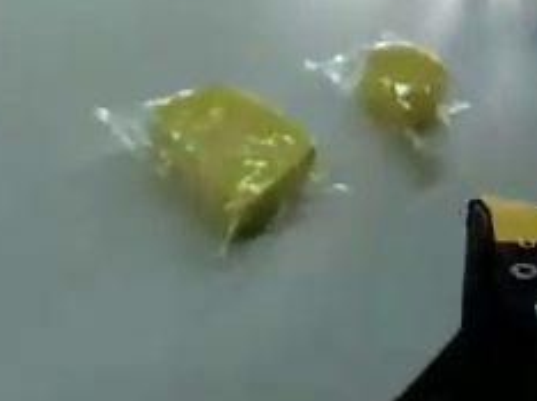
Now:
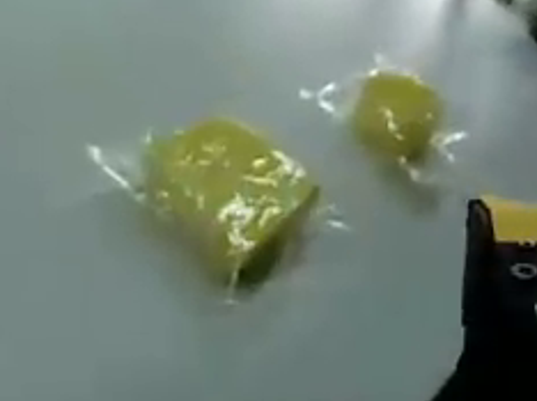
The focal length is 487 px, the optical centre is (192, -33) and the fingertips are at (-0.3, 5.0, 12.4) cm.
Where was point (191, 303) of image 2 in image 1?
[191, 258]
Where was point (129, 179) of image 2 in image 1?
[136, 140]
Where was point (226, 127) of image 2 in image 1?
[226, 93]
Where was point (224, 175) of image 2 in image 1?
[224, 136]
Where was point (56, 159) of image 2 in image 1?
[67, 123]
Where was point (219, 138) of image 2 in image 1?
[219, 103]
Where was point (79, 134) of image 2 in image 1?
[90, 101]
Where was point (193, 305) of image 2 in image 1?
[193, 260]
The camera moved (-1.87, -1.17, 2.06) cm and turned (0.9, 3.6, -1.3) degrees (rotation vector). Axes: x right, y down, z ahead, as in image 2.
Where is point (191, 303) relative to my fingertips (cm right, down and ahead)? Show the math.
Match in image 1: (191, 258)
Lens distortion: large, but it mostly cancels out here
With the camera's turn undone = (191, 258) rotated by (-0.9, -3.6, 1.3) degrees = (153, 269)
Parallax in x = 153 − 191 = -38 px
Pixels from centre = 153 − 192 = -39 px
Depth = (focal length × move right − pixels from centre × move ahead) / parallax = (487 × (-1.87) − (-39) × 2.06) / (-38) = (-910.69 − (-80.34)) / (-38) = -830.35 / (-38) = 21.9 cm
Right of the camera ≈ 0.0 cm
Down from the camera ≈ 18.3 cm
From the fingertips = (right, down, depth) − fingertips = (0.0, 18.3, 21.9) − (-0.3, 5.0, 12.4) = (0.3, 13.3, 9.5) cm
Between the fingers? no
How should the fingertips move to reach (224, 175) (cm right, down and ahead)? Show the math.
Match in image 1: (224, 136)
Lens distortion: large, but it mostly cancels out here
With the camera's turn undone = (224, 136) rotated by (-0.9, -3.6, 1.3) degrees = (190, 145)
Parallax in x = 190 − 224 = -34 px
Pixels from centre = 190 − 192 = -2 px
Depth = (focal length × move right − pixels from centre × move ahead) / parallax = (487 × (-1.87) − (-2) × 2.06) / (-34) = (-910.69 − (-4.12)) / (-34) = -906.57 / (-34) = 26.7 cm
Right of the camera ≈ 1.9 cm
Down from the camera ≈ 12.2 cm
From the fingertips = (right, down, depth) − fingertips = (1.9, 12.2, 26.7) − (-0.3, 5.0, 12.4) = (2.2, 7.2, 14.3) cm
Between the fingers? no
